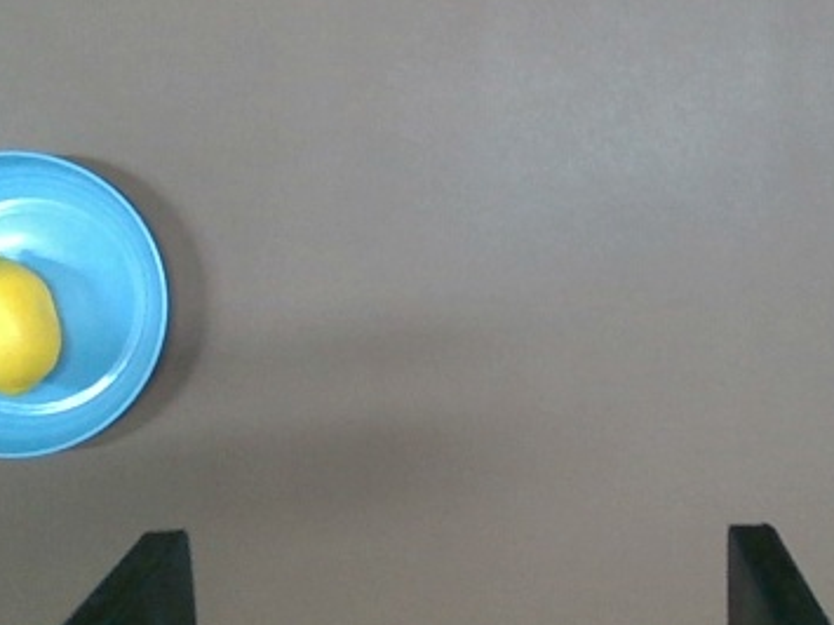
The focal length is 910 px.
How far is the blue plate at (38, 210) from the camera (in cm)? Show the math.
Physical span ≈ 19.7 cm
Edge pixels: (11, 153), (11, 457)
Span in pixels = 457 - 153 = 304 px
Distance from the camera = focal length · physical span / span in pixels = 910 · 19.7 / 304 = 59.0 cm
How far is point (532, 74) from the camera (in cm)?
62.3
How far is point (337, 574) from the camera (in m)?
0.61
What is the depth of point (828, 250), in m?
0.63
